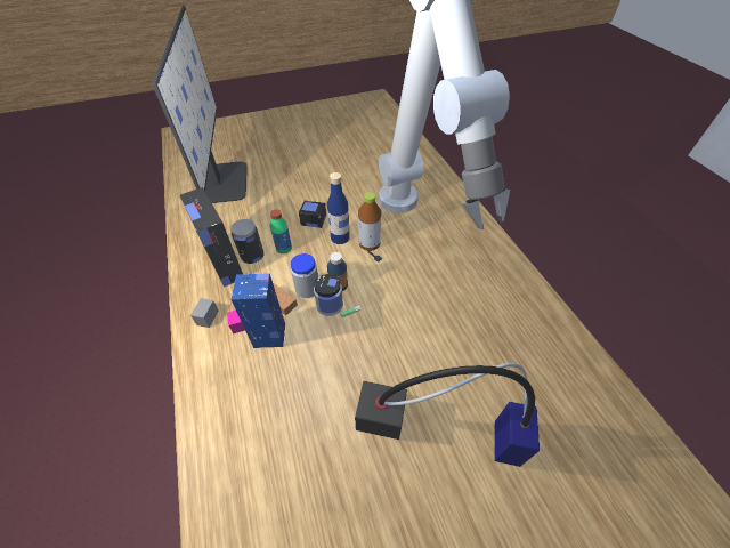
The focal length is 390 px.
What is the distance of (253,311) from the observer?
32.82 inches

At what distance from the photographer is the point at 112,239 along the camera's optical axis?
2357mm

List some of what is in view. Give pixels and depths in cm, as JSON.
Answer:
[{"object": "jar", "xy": [329, 295], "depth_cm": 94.4}, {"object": "box", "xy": [313, 214], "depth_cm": 119.0}, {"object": "bottle", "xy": [280, 232], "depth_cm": 109.0}]

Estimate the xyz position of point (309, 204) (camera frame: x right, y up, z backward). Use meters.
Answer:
(-0.175, 0.218, -1.218)

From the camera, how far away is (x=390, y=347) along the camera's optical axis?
95.7cm

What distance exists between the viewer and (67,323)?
77.67 inches

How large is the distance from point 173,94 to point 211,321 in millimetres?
579

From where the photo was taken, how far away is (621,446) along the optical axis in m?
0.806

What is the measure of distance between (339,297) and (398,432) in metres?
0.350

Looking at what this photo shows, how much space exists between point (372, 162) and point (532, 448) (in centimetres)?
108.9

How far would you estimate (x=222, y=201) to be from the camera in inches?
51.45

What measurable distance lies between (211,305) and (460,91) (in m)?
0.756

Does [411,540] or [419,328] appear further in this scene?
[419,328]

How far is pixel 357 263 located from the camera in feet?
3.720

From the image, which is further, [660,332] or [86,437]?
[660,332]

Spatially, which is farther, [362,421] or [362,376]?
[362,376]

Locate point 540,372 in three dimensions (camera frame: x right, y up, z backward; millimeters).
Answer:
(414, -233, -912)

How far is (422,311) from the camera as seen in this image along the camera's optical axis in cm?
102.5
